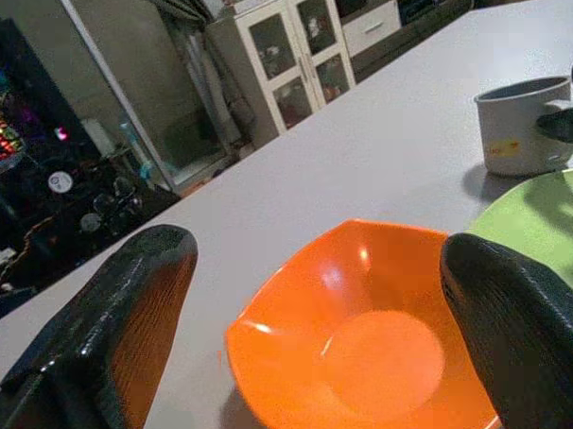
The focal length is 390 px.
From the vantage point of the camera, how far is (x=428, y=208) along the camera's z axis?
391 millimetres

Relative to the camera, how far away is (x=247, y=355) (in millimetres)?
262

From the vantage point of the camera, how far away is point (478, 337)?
0.083 m

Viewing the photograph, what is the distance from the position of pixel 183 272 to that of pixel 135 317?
26 mm

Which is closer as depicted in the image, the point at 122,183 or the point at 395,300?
the point at 395,300

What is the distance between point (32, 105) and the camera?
3.068 feet

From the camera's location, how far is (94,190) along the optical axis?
2.791ft

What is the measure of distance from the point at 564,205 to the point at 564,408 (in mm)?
321

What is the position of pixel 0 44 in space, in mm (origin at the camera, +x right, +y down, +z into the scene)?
(-646, -384, 871)

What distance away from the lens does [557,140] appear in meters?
0.318

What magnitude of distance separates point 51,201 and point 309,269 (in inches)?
29.35

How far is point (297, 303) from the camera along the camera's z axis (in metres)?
0.305

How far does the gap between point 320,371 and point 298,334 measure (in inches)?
1.22

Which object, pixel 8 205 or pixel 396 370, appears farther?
pixel 8 205

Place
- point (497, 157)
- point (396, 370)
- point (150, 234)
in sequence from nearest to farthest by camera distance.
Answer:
point (150, 234)
point (396, 370)
point (497, 157)

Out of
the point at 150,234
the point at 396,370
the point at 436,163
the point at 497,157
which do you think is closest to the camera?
the point at 150,234

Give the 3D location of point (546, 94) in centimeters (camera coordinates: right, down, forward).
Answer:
(21.9, -10.1, 32.5)

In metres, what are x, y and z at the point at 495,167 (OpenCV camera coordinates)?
(0.210, -0.047, 0.386)

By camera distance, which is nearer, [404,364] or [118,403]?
[118,403]

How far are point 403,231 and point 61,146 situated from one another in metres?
0.875

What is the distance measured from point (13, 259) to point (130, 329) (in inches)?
32.41

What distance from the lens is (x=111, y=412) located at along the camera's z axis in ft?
0.205

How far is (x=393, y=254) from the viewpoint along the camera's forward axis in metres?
0.313
